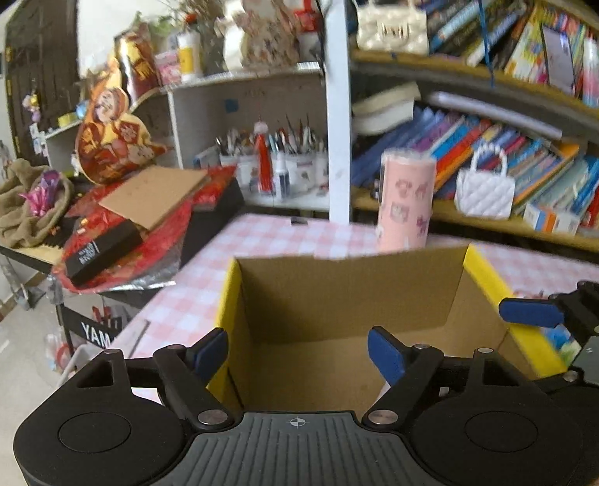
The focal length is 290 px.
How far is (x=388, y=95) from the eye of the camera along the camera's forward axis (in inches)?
19.33

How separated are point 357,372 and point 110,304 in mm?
1182

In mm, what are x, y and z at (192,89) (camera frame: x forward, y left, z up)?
(675, 287, 423)

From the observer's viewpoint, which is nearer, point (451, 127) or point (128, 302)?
point (128, 302)

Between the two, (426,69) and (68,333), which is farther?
(68,333)

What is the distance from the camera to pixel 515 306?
16.6 centimetres

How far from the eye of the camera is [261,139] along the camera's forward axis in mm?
550

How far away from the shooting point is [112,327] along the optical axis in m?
0.922

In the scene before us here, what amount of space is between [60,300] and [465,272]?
65.8 centimetres

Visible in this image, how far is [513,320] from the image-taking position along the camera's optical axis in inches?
6.64

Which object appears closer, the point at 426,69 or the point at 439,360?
the point at 439,360

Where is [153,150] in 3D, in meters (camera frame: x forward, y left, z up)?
(0.672, 0.384, 0.251)

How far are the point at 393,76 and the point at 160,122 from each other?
1.977 feet

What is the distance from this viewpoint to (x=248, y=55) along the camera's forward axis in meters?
0.424

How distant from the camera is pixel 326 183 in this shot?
72.9 centimetres

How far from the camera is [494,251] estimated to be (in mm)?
471

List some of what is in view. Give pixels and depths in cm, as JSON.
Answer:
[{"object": "pink cylinder", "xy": [406, 200], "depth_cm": 40.6}, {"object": "pink checked bench", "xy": [267, 243], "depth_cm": 52.5}, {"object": "bookshelf", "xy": [493, 223], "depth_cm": 49.0}, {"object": "open box", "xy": [349, 324], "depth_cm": 30.7}]

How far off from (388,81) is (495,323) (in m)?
0.510
